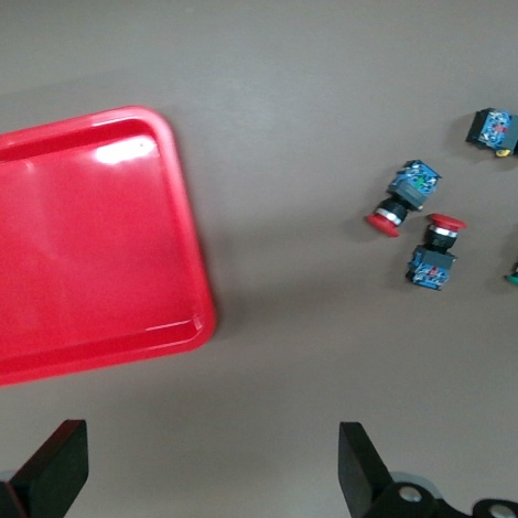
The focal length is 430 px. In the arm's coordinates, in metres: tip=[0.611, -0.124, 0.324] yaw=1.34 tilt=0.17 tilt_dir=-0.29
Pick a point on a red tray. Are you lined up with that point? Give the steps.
Red tray: pixel (43, 258)
Spot straight below the gripper: (234, 250)
Error right in the picture ≈ -0.216 m
Error up in the picture ≈ -0.004 m
Picture right, in the arm's axes = (cos(yaw), sin(yaw)) = (cos(1.34), sin(1.34)) = (0.229, 0.973)
Picture up, in the arm's axes = (-sin(yaw), cos(yaw)) = (-0.973, 0.229)
Move = error right × picture right + error up × picture up = -0.216 × (0.229, 0.973) + (-0.004) × (-0.973, 0.229) = (-0.046, -0.211) m
Target = tip + move = (0.611, -0.124) + (-0.046, -0.211) = (0.565, -0.335) m
Length of the move = √((-0.046)² + (-0.211)²) = 0.216 m
Lined up (within 0.02 m)? 0.216 ≥ 0.02, so no
